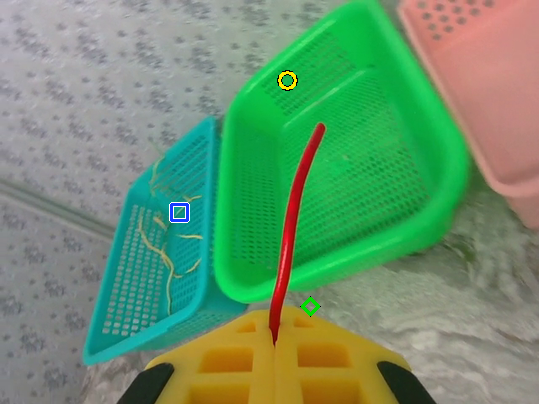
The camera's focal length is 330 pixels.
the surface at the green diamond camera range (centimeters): 37
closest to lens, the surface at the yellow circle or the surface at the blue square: surface at the yellow circle
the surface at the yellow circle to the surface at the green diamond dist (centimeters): 34
